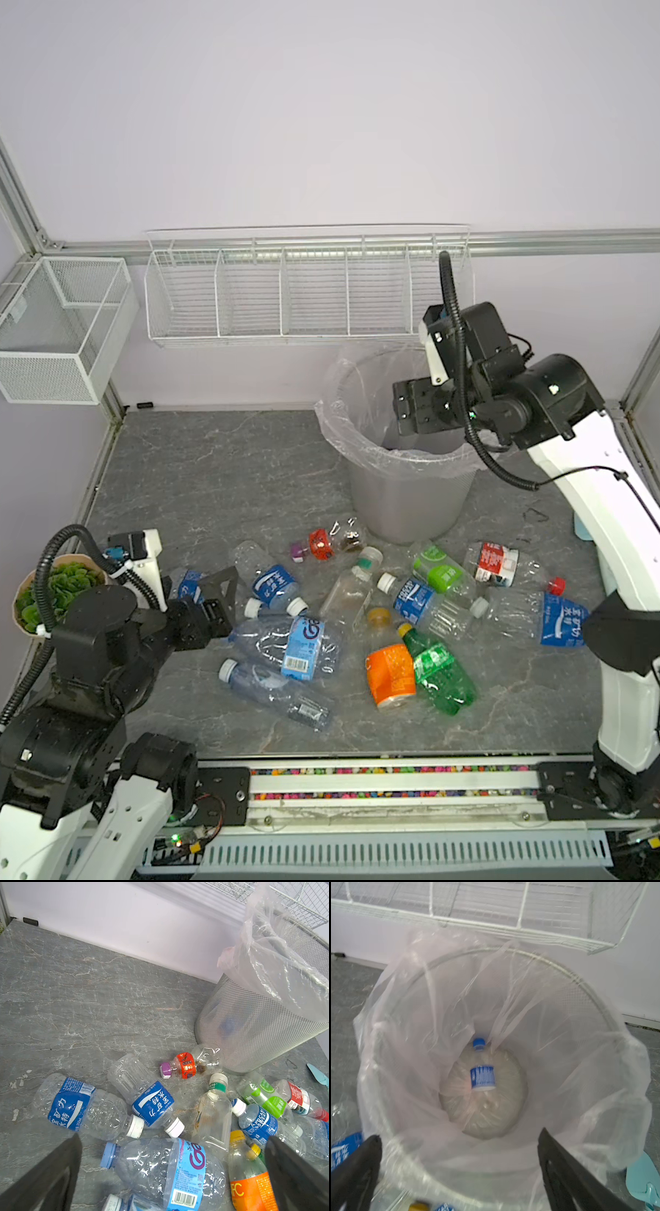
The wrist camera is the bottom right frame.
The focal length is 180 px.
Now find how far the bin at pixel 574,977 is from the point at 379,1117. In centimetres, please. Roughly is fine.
26
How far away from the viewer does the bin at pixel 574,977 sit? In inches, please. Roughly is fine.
9
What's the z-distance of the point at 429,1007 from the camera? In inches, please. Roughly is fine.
10
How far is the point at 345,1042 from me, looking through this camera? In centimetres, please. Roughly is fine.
45
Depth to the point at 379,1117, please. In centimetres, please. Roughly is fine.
15
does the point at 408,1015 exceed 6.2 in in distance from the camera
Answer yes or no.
Yes
